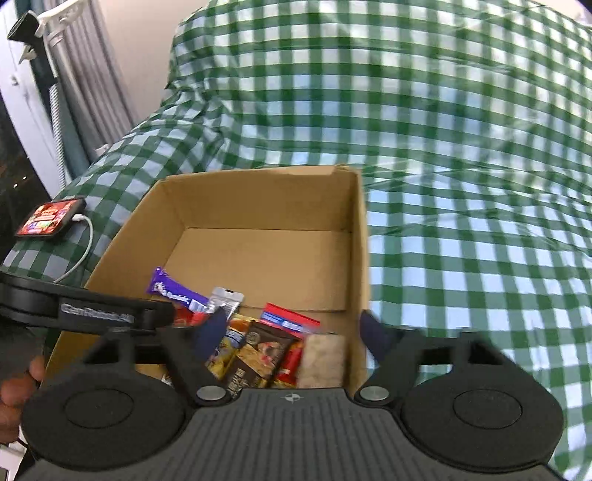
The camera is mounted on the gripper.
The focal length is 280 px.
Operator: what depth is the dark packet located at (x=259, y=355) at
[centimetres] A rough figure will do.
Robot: 24 centimetres
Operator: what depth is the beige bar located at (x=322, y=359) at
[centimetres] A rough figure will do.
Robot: 23 centimetres
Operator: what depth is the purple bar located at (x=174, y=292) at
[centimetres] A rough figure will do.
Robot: 30 centimetres
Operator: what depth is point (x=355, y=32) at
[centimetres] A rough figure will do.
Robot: 41 centimetres
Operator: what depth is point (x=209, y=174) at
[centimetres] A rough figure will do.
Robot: 35 centimetres
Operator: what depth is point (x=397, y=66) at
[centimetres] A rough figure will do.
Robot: 42 centimetres
